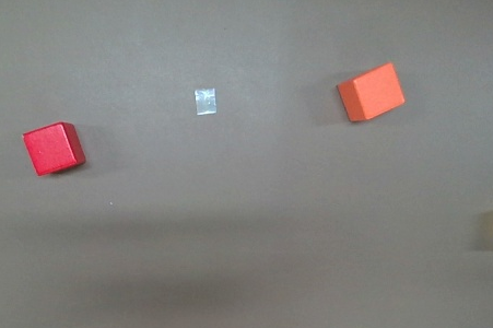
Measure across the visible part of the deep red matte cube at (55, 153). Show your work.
True size ≈ 4.8 cm
Endpoints: (46, 126), (61, 168)
Apparent size = sqrt((61 - 46)^2 + (168 - 126)^2) = 45 px
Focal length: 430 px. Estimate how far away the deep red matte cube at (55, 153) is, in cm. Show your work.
Depth = focal length * true size / apparent size = 430 * 4.8 / 45 = 45.9 cm
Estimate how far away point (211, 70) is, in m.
0.510
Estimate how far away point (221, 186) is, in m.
0.540
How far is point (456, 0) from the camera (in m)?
0.506
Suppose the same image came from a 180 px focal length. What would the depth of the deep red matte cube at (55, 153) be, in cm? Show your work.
Depth = focal length * true size / apparent size = 180 * 4.8 / 45 = 19.2 cm
